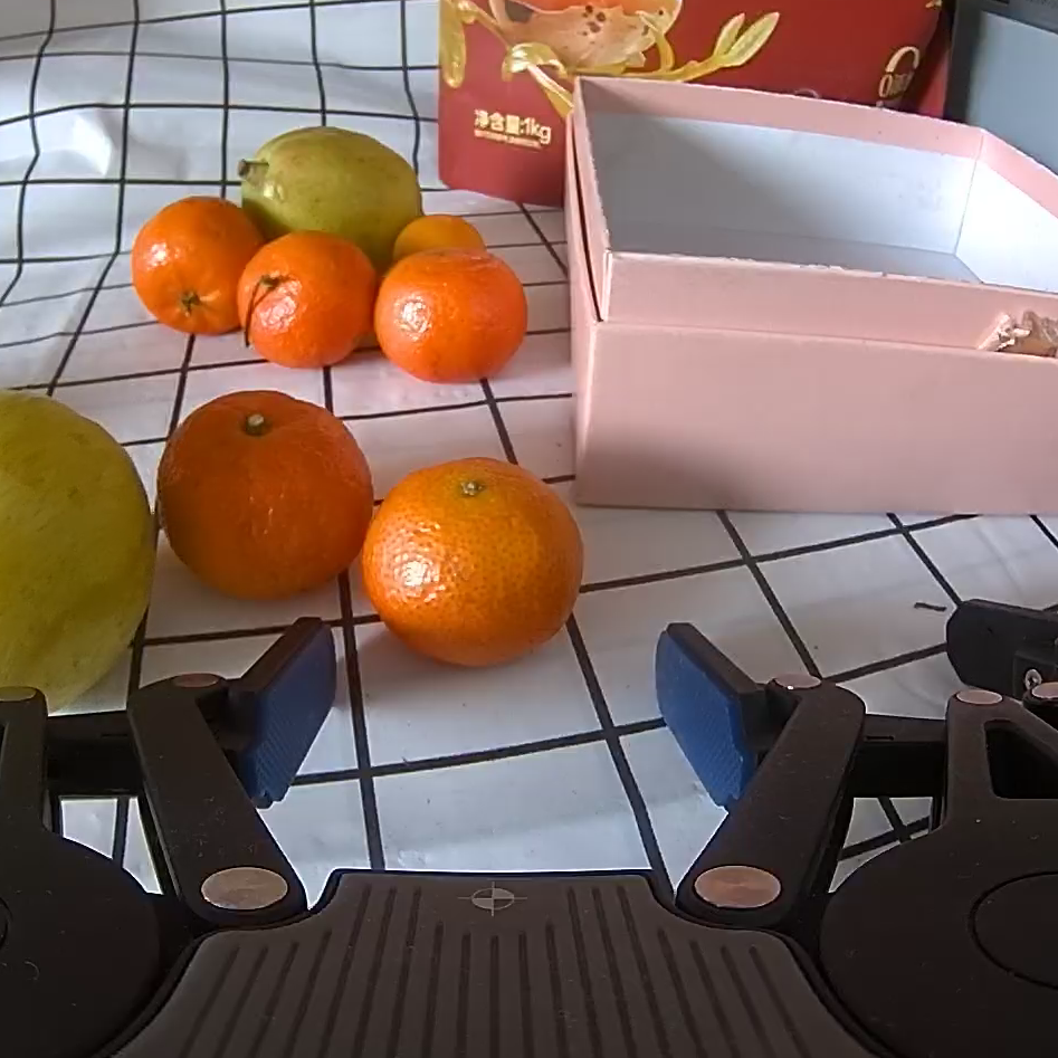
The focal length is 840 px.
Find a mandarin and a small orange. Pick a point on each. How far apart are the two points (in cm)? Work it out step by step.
Mandarin: pixel (266, 495), depth ~ 16.5 cm
Small orange: pixel (472, 551), depth ~ 15.2 cm
Gap in the image plane ~ 4.3 cm
Depth gap = 16.5 - 15.2 = 1.3 cm
Distance = sqrt(gap in the image plane**2 + depth gap**2) = sqrt(4.3**2 + 1.3**2) = 4.5 cm
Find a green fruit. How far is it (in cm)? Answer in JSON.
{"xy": [12, 541], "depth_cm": 12.9}
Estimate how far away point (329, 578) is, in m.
0.180
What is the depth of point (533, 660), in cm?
17.2
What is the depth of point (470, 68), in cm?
36.6
